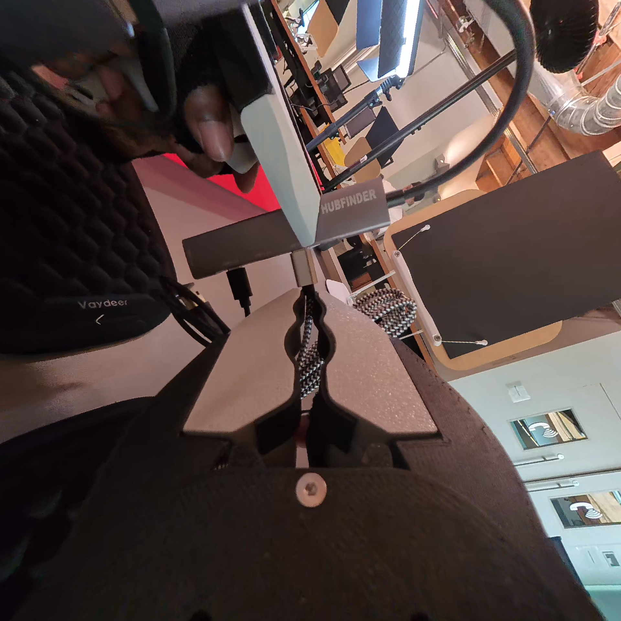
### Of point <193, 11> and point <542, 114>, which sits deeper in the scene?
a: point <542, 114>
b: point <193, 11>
a

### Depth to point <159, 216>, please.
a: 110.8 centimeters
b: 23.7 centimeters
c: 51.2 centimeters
b

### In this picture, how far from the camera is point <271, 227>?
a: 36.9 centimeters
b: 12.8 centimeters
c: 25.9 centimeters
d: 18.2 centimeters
b

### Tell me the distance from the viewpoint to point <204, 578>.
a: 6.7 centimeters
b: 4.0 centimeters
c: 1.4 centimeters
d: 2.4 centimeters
b

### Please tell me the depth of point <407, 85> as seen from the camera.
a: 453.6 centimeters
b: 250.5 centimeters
a

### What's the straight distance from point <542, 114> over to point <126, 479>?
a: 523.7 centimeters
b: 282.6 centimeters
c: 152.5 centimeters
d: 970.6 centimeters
a

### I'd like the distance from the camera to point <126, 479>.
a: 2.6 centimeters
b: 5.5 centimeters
b

